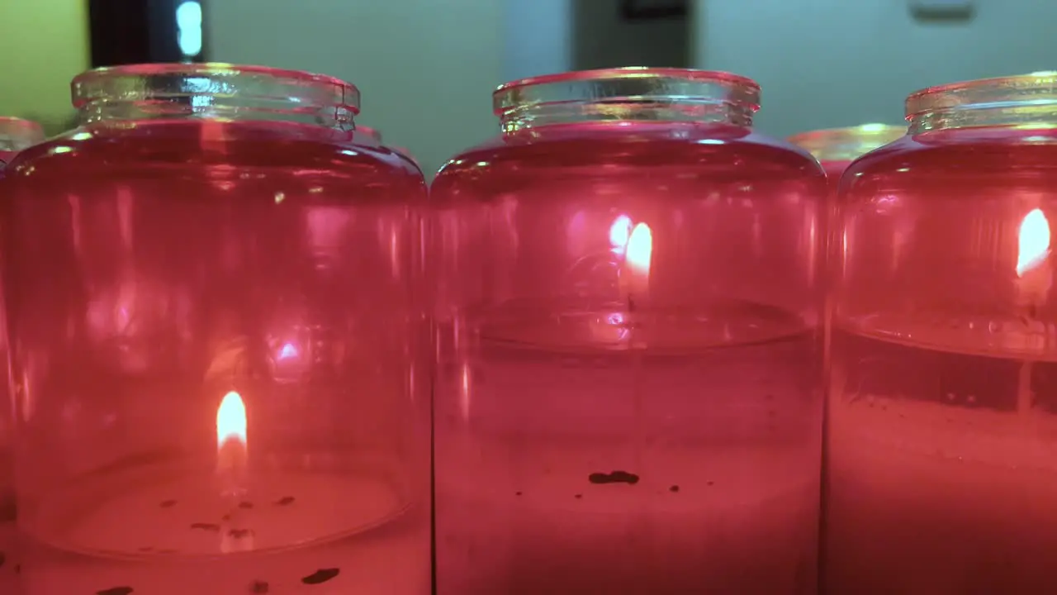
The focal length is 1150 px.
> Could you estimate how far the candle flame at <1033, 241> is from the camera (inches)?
8.2
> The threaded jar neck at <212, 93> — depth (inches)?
8.2
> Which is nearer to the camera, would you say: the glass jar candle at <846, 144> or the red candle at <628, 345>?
red candle
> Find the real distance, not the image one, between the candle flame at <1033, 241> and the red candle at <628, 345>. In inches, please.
3.0
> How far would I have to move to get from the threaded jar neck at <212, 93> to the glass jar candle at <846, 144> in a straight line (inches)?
6.0
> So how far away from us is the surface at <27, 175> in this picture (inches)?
8.0
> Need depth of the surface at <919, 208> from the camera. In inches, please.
8.7
